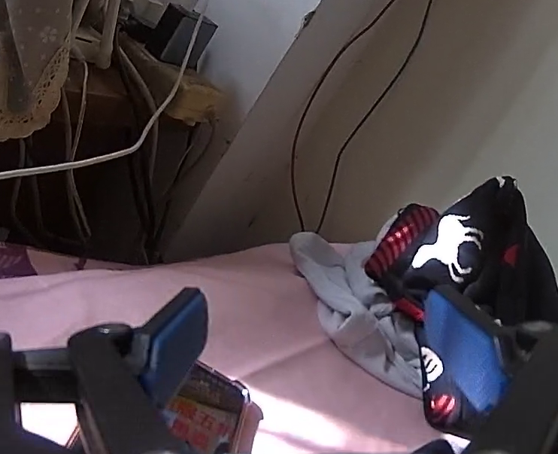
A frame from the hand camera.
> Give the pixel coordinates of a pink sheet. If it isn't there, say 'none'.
(8, 313)
